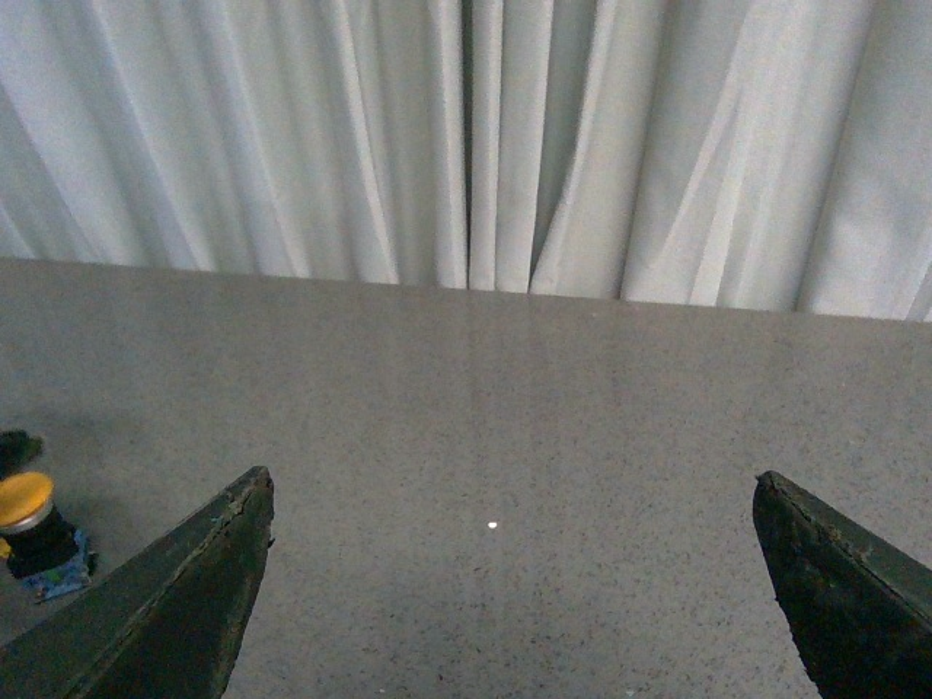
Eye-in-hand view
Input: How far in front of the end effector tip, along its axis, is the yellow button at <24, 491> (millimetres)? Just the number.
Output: 167
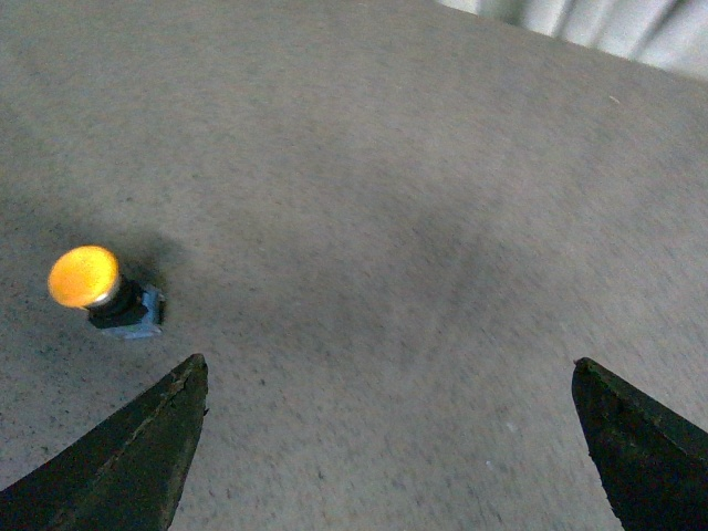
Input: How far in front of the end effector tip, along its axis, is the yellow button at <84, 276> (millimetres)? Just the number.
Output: 135
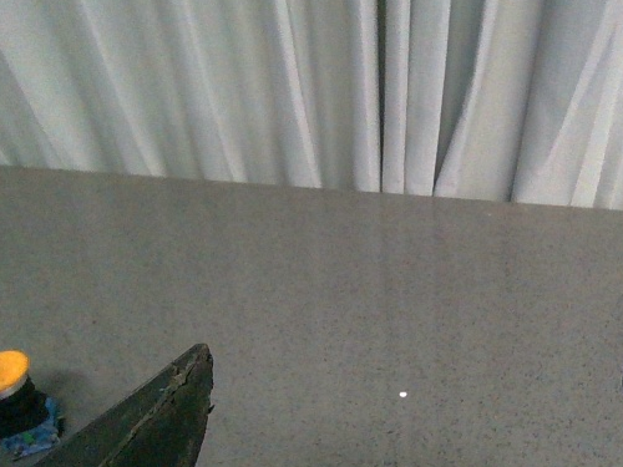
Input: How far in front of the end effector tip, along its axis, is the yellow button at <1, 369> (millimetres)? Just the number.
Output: 165
